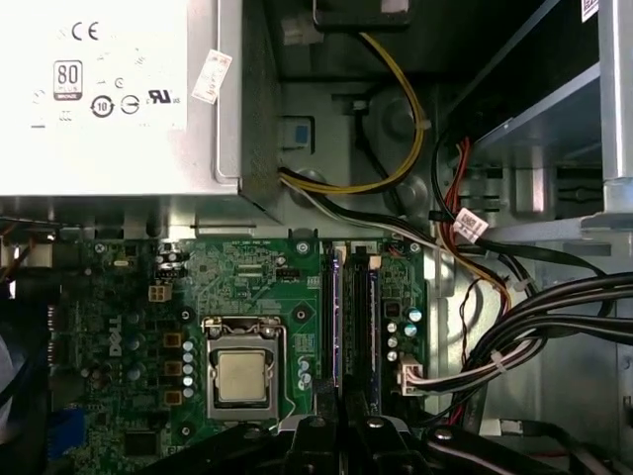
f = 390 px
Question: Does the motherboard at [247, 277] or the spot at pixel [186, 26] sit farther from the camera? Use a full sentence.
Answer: Ranking the motherboard at [247, 277] and the spot at pixel [186, 26] by depth, the farther comes out as the motherboard at [247, 277].

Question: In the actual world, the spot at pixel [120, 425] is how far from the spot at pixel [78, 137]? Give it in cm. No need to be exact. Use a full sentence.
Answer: In the real scene, the spot at pixel [120, 425] and the spot at pixel [78, 137] are separated by 21 cm, point to point.

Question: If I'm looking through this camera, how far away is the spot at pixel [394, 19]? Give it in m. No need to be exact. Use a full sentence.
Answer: The spot at pixel [394, 19] sits 0.12 m from the camera.

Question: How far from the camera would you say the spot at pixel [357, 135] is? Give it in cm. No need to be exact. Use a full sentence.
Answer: The spot at pixel [357, 135] is at a depth of 27 cm.

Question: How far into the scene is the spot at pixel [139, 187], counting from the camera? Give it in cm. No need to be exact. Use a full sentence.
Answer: The distance between the lens and the spot at pixel [139, 187] is 11 cm.

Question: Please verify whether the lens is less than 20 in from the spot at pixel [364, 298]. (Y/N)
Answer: Y

